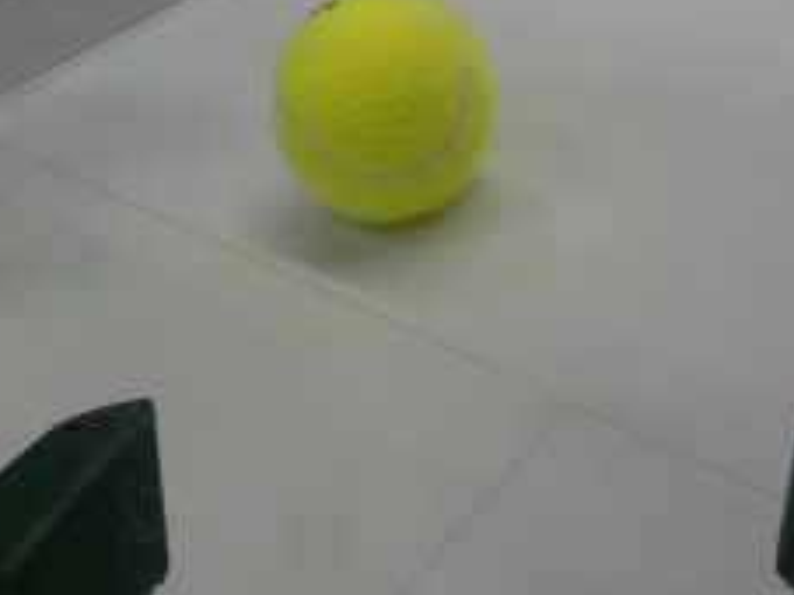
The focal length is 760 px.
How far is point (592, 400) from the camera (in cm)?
18.8
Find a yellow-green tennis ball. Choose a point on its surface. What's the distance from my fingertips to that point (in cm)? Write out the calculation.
Where the fingertips would meet: pixel (461, 446), depth ≈ 11.2 cm
Yellow-green tennis ball: pixel (383, 96), depth ≈ 20.5 cm
Forward = object depth - fingertip depth = 20.5 - 11.2 = 9.3 cm
Right of the fingertips ≈ -1.4 cm
Down from the fingertips ≈ -8.9 cm
Distance = √(forward² + right² + down²) = √(9.3² + (-1.4)² + (-8.9)²) = 12.9 cm
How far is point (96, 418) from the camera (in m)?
0.088
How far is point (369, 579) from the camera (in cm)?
16.5
